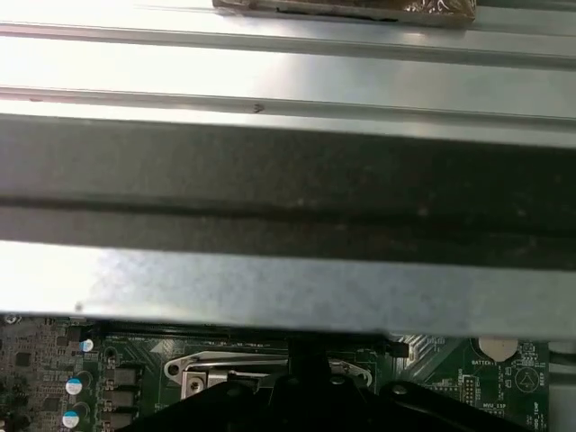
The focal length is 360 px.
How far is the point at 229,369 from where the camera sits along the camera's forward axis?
0.569 ft

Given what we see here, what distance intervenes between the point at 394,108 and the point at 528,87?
8.8 centimetres

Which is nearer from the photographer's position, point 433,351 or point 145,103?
point 433,351

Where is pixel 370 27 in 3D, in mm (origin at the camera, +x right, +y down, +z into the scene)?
(53, -120, 222)

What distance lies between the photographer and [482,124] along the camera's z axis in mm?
221

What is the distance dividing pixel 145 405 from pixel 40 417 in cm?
5.1

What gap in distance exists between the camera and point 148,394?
0.17 m

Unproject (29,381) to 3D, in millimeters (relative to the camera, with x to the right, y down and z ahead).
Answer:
(-126, 79, 174)

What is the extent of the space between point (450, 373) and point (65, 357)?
193mm

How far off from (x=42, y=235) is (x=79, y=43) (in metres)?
0.23

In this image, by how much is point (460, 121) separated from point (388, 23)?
76 mm

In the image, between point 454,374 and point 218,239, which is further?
point 454,374

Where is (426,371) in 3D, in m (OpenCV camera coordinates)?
(0.071, 0.076, 0.179)

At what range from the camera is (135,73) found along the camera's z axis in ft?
0.70

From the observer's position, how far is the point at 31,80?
0.690 ft

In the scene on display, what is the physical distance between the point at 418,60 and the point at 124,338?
233mm

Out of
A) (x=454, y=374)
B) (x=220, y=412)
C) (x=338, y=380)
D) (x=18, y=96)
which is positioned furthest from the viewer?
(x=18, y=96)

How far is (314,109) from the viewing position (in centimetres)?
22.0

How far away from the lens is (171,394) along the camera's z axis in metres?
0.17

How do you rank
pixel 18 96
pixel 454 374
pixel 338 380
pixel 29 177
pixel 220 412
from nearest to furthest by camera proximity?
pixel 29 177
pixel 220 412
pixel 338 380
pixel 454 374
pixel 18 96

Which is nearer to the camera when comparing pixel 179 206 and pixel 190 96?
pixel 179 206

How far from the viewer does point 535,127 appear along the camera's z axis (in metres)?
0.22

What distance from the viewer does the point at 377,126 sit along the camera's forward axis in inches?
8.62
